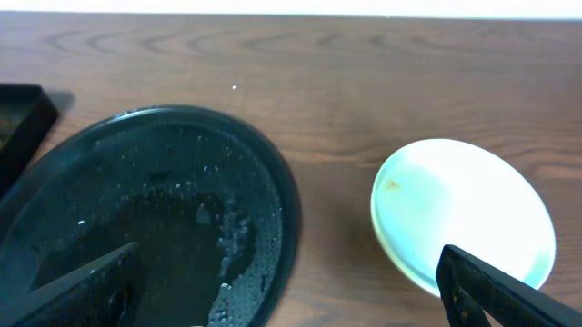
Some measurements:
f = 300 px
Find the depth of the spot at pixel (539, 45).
501 millimetres
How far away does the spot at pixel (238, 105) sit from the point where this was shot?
458 millimetres
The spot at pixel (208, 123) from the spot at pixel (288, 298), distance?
260 millimetres
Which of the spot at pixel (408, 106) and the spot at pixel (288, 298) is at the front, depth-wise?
the spot at pixel (288, 298)
